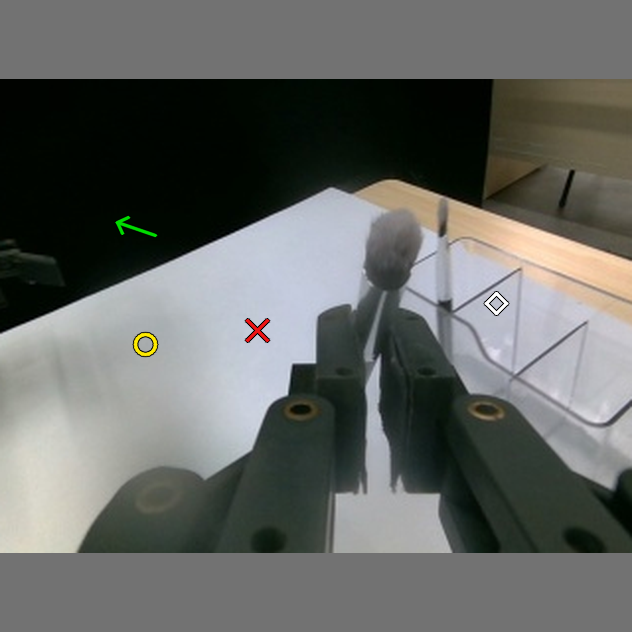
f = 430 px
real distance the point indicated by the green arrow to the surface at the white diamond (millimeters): 751
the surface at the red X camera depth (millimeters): 404
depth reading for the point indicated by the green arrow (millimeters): 802
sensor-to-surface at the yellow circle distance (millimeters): 430
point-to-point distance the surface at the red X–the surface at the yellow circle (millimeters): 118
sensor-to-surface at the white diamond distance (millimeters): 239
